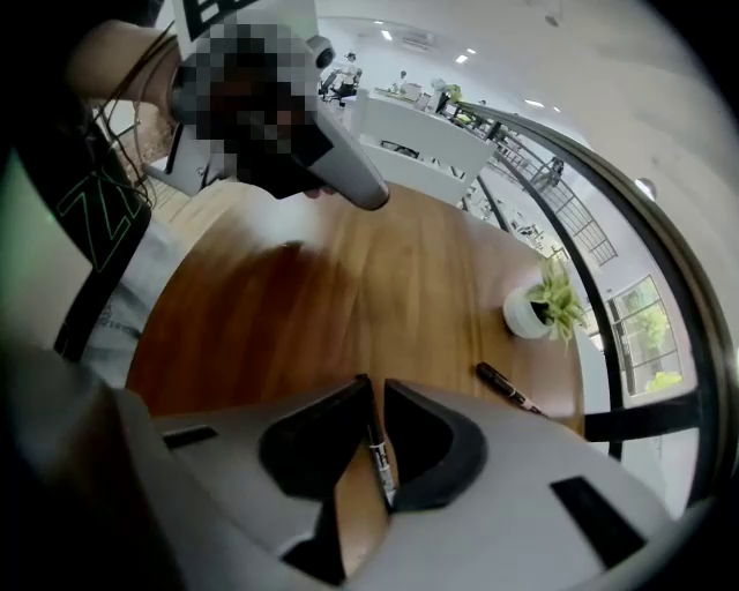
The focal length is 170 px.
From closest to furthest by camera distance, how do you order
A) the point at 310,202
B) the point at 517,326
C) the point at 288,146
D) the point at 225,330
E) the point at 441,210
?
1. the point at 288,146
2. the point at 225,330
3. the point at 517,326
4. the point at 310,202
5. the point at 441,210

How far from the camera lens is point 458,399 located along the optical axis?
71 mm

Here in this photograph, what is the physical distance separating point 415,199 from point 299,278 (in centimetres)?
21.8

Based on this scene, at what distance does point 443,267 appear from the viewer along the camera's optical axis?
19.6 cm

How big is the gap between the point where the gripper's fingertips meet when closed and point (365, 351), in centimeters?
2.7

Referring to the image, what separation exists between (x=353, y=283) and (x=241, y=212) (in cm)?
16.3

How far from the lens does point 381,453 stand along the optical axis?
92mm

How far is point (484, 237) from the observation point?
25.4 centimetres

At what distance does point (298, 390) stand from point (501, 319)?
22.3 centimetres

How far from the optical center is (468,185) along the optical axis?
41.9 centimetres

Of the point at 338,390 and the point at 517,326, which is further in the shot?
the point at 517,326

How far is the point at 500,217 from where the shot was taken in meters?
0.612

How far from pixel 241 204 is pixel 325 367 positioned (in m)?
0.215

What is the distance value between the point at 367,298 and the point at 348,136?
0.397 feet

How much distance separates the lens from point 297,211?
18.3cm

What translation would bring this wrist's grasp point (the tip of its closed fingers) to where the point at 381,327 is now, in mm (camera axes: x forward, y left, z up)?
(39, -11, 23)

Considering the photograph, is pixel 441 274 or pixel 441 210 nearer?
pixel 441 274

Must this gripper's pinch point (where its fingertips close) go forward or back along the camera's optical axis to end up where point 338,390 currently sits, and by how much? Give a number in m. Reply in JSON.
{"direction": "back", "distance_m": 0.022}

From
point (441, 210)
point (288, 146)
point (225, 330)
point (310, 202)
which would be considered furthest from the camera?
point (441, 210)

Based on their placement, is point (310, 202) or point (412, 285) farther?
point (310, 202)

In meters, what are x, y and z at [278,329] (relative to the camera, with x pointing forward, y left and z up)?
(0.124, 0.077, -0.029)

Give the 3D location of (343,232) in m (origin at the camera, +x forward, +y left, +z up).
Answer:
(0.184, 0.037, 0.066)

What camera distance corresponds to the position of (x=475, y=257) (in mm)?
221

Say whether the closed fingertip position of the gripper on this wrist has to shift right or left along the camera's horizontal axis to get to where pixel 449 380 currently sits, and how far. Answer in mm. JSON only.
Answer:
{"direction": "right", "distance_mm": 71}

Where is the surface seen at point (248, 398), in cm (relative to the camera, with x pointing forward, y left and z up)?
(9.5, 9.1, -7.6)

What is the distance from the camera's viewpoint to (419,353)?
14.2 cm

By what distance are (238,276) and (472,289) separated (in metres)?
0.248
